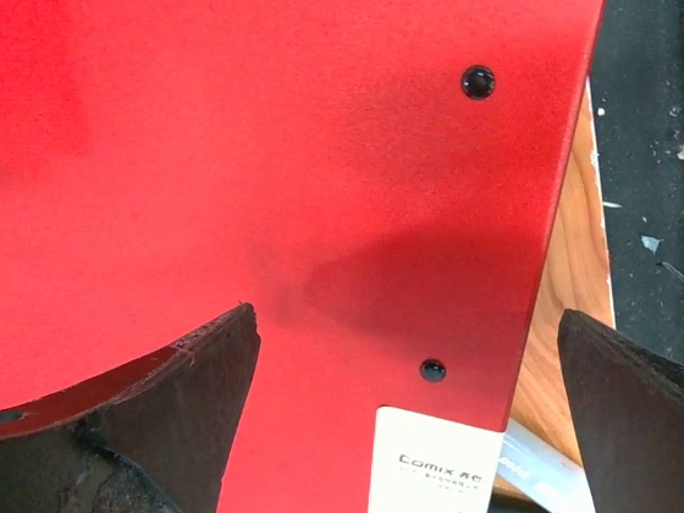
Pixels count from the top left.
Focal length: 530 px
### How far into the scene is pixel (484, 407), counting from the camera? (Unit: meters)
The camera is 0.159 m from pixel (484, 407).

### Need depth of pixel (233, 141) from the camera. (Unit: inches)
It's 5.9 in away.

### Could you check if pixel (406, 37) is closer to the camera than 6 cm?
No

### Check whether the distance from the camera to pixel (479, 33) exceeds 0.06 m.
Yes

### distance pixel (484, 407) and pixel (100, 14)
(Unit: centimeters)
Looks like 15.6 cm.

